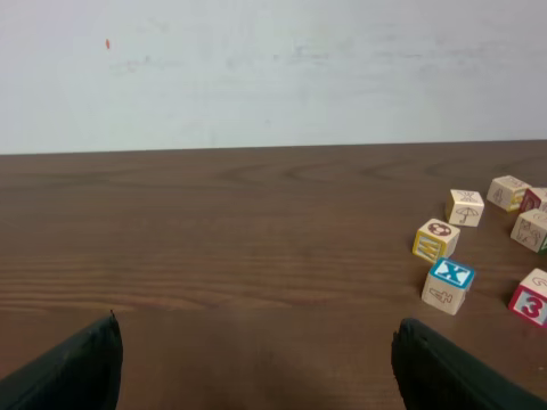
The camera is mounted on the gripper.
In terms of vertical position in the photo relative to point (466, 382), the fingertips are further up.
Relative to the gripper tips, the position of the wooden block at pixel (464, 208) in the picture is higher.
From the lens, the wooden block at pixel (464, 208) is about 39.7 cm away.
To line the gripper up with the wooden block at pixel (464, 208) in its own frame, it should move 22.2 cm right and 10.5 cm down.
